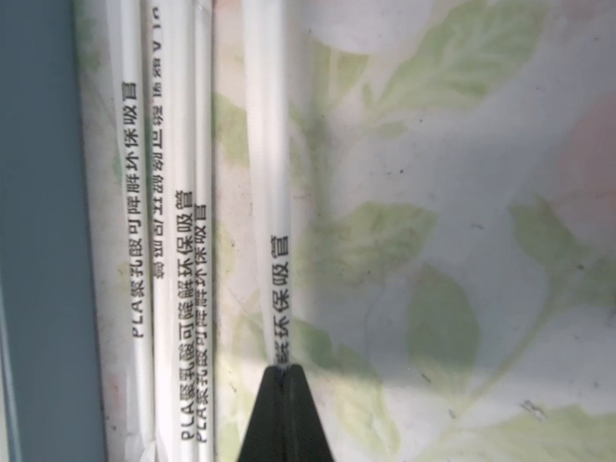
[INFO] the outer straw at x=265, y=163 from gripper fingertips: 6.4 centimetres
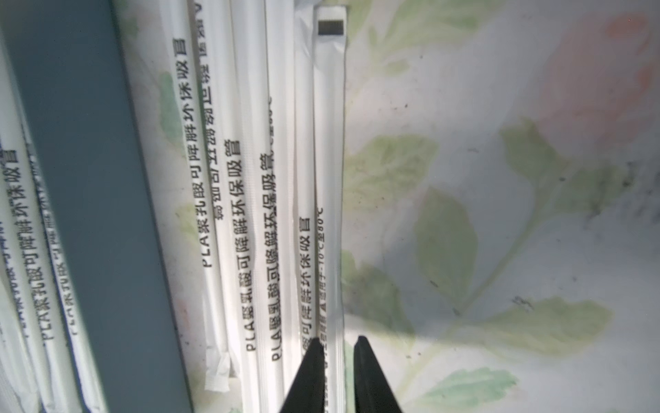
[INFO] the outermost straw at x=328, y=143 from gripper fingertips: 7.8 centimetres
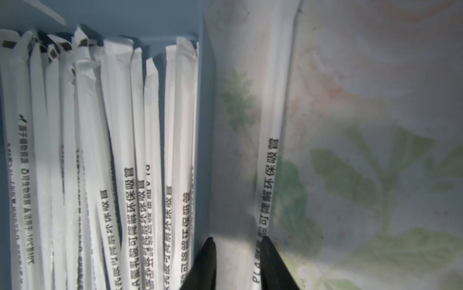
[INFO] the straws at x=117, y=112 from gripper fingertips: 10.8 centimetres
